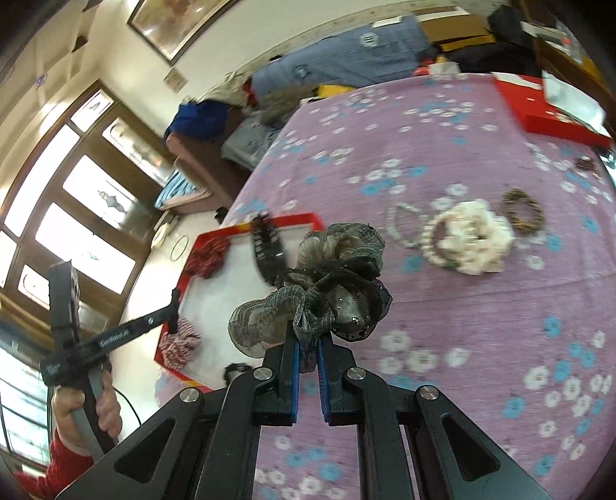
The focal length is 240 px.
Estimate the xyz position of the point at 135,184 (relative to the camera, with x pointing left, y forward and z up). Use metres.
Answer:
(2.486, 2.682, 1.198)

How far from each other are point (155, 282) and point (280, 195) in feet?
8.636

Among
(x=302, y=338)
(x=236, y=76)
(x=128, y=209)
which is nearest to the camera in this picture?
(x=302, y=338)

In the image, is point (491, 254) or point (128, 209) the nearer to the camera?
point (491, 254)

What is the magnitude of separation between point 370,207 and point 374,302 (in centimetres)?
22.1

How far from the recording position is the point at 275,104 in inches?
58.10

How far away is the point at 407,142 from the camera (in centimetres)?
33.5

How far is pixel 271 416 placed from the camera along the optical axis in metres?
0.064

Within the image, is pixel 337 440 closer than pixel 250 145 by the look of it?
Yes

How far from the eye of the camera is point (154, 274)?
2.537 m

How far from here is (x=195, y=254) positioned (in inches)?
15.66

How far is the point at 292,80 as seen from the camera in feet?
4.469

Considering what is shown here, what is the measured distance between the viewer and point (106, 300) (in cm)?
242.9

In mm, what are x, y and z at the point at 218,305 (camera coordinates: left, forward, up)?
(135, 350, -63)

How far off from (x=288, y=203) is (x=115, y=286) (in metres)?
3.482

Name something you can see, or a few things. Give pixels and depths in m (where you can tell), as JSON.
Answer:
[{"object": "red sleeve", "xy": [58, 469]}, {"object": "grey gauze scrunchie", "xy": [320, 285], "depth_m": 0.120}, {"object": "red box", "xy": [539, 112]}, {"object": "pearl bracelet", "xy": [404, 227]}, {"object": "brown beaded bracelet", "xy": [524, 210]}, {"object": "white scrunchie", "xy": [477, 239], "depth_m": 0.196}]

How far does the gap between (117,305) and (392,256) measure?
3.668m

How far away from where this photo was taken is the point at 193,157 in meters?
1.515
